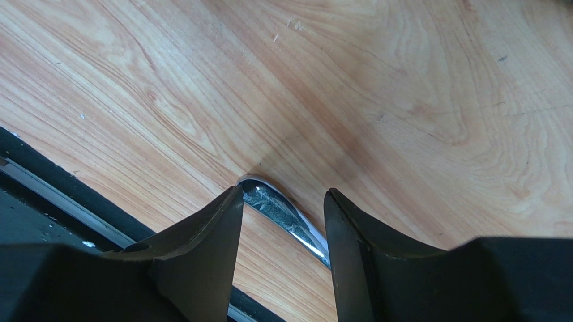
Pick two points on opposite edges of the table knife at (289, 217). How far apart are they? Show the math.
Physical size ≈ 1.4 cm
Opposite edges: (282, 227), (297, 208)
Size in pixels = sqrt((297 - 282)^2 + (227 - 208)^2) = 24 px
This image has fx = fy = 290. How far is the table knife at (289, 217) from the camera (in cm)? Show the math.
Distance = focal length * physical size / size in pixels = 290 * 1.4 / 24 = 16.9 cm
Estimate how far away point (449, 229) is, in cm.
16.5
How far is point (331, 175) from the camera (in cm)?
15.5
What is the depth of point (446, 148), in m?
0.143
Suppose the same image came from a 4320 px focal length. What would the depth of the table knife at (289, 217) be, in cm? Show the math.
Distance = focal length * physical size / size in pixels = 4320 * 1.4 / 24 = 252.0 cm
